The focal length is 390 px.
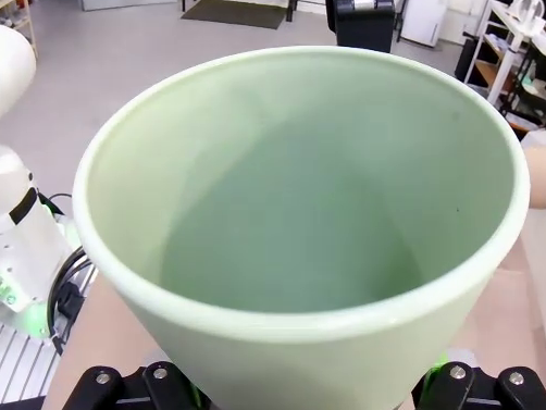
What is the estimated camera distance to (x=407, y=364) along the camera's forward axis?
6.2 cm

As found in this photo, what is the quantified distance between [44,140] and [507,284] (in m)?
2.23

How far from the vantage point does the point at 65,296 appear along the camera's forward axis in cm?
53.9

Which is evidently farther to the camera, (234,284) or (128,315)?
(128,315)

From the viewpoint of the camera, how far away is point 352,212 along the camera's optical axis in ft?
0.43

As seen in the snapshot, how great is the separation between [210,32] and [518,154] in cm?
331.6

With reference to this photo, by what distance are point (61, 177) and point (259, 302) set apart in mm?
1923

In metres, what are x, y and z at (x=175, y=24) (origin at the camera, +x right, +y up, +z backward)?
(-0.863, 1.547, -3.101)

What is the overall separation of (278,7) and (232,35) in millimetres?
839

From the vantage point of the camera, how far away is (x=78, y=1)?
3605 mm

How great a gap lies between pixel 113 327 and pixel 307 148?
14.86 inches

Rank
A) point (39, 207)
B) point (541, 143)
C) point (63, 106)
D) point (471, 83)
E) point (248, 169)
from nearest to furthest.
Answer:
1. point (248, 169)
2. point (39, 207)
3. point (541, 143)
4. point (63, 106)
5. point (471, 83)

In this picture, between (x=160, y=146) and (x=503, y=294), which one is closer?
(x=160, y=146)

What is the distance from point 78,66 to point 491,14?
10.177 feet

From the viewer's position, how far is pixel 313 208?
0.13m

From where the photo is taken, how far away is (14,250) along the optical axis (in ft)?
1.57

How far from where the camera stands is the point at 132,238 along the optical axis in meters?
0.09

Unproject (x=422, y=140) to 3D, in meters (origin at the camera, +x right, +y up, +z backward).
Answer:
(0.041, 0.018, -0.102)

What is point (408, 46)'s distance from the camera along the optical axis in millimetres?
3208

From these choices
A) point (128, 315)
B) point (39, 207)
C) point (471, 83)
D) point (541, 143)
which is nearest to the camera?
point (128, 315)

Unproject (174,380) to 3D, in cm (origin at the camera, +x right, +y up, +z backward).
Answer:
(-2.6, -4.5, -9.2)

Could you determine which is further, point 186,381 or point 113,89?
point 113,89

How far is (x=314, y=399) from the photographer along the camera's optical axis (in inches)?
2.54
